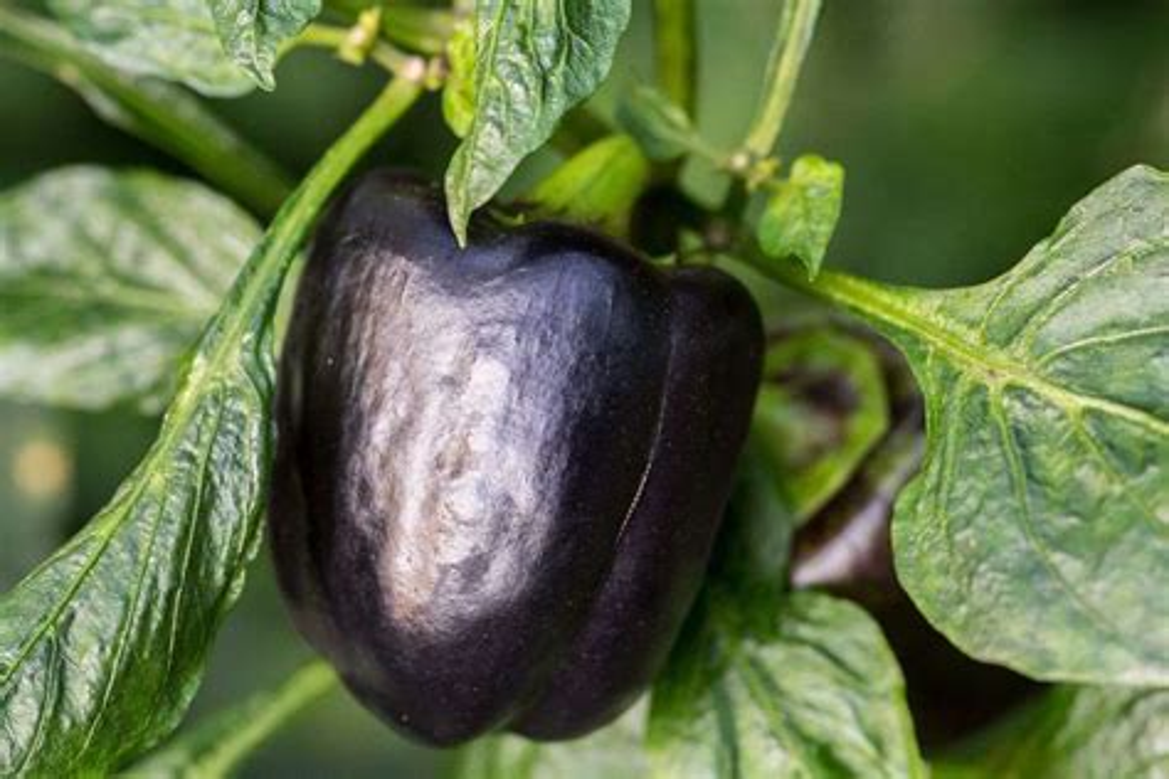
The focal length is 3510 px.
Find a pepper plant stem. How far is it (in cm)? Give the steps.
Location: (311, 203)
Edges: (228, 341), (403, 80)
Size in the image = √((403 − 228)² + (341 − 80)²) = 314 px
True size ≈ 5.0 cm
Distance = focal length × true size ÷ size in the image = 3510 × 5.0 ÷ 314 = 55.9 cm
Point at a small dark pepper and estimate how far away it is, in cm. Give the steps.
Location: (499, 459)
Edges: (494, 725), (504, 228)
Size in the image = √((504 − 494)² + (725 − 228)²) = 497 px
True size ≈ 7.6 cm
Distance = focal length × true size ÷ size in the image = 3510 × 7.6 ÷ 497 = 53.7 cm
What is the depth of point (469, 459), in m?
0.530
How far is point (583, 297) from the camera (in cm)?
53.1
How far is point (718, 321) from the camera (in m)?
0.542
